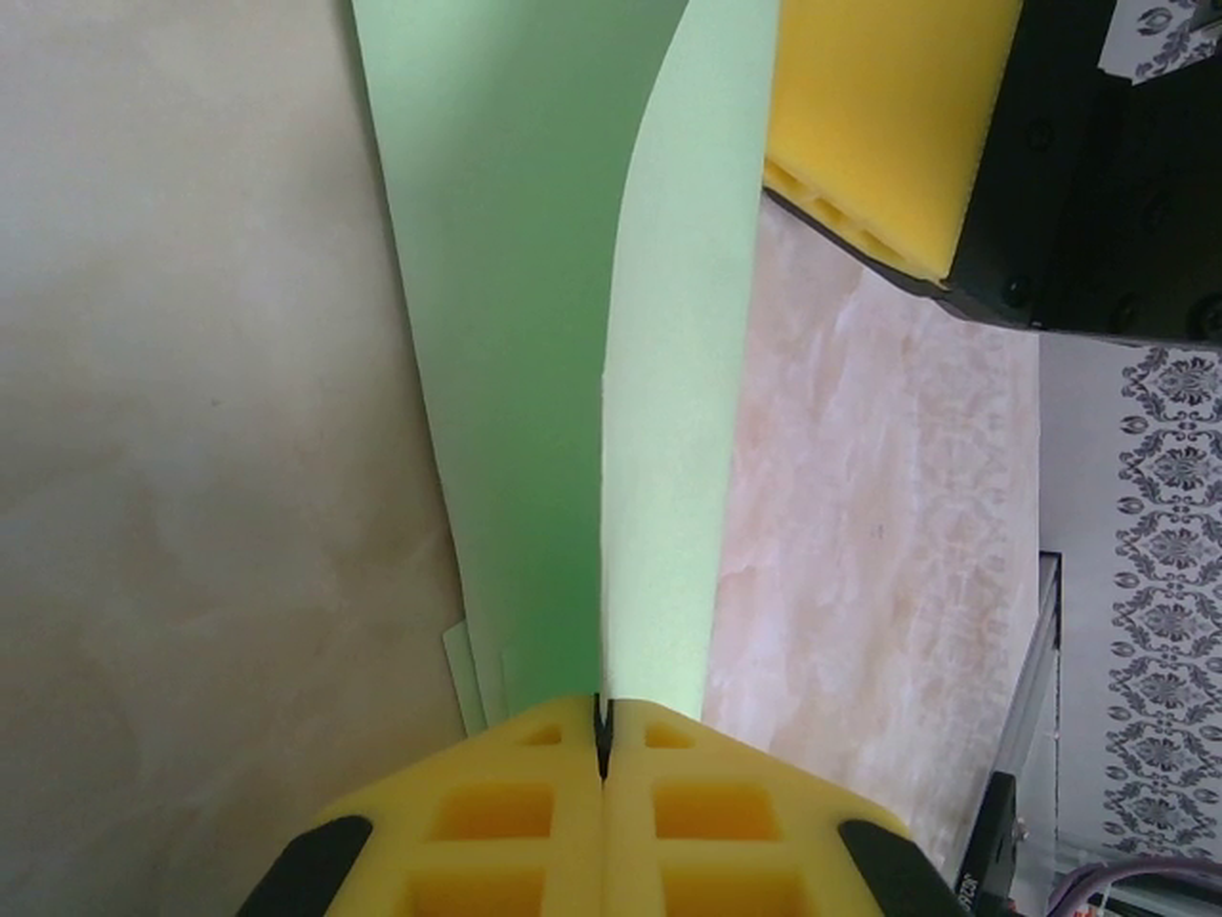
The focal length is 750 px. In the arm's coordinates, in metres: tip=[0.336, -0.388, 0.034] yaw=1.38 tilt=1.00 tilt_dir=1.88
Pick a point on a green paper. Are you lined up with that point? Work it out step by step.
Green paper: at (455, 639)
Where the gripper would land if it went straight down: (511, 710)
Error right in the picture ≈ -0.010 m
Error up in the picture ≈ 0.012 m
Picture right, in the arm's axes = (cos(yaw), sin(yaw)) = (cos(1.38), sin(1.38)) = (0.190, 0.982)
Picture up, in the arm's axes = (-sin(yaw), cos(yaw)) = (-0.982, 0.190)
Move = error right * picture right + error up * picture up = -0.010 * (0.190, 0.982) + 0.012 * (-0.982, 0.190) = (-0.014, -0.008) m
Goal = tip + move = (0.336, -0.388) + (-0.014, -0.008) = (0.322, -0.396) m
Distance to move = sqrt((-0.014)^2 + (-0.008)^2) = 0.016 m
Lined up (within 0.02 m)? 0.016 < 0.02, so yes
